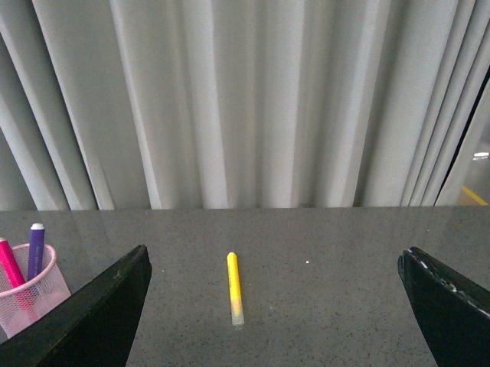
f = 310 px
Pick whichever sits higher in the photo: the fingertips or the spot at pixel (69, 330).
The fingertips.

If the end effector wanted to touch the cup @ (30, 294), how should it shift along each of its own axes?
Left 261 millimetres, then down 217 millimetres, then forward 166 millimetres.

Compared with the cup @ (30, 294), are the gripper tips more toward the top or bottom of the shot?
Top.

